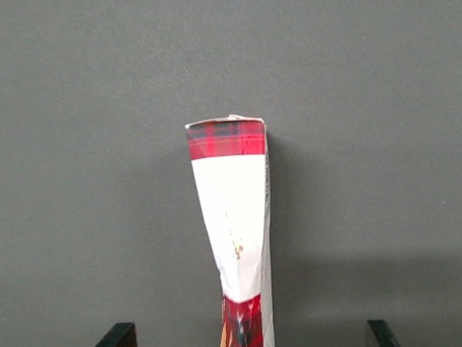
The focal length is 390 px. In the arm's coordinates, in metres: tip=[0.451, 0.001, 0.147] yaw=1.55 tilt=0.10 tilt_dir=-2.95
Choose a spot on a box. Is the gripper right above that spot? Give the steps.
Box: pixel (239, 255)
Going straight down, the gripper lands at: (254, 296)
Gap right in the picture ≈ -0.006 m
Gap up in the picture ≈ 0.023 m
Picture right, in the arm's axes = (cos(yaw), sin(yaw)) = (cos(1.55), sin(1.55)) = (0.021, 1.000)
Picture up, in the arm's axes = (-sin(yaw), cos(yaw)) = (-1.000, 0.021)
Move = gap right × picture right + gap up × picture up = -0.006 × (0.021, 1.000) + 0.023 × (-1.000, 0.021) = (-0.023, -0.006) m
New position = tip + move = (0.451, 0.001) + (-0.023, -0.006) = (0.428, -0.005) m
Distance to move = √((-0.023)² + (-0.006)²) = 0.024 m
Lined up (within 0.02 m)? 0.024 ≥ 0.02, so no
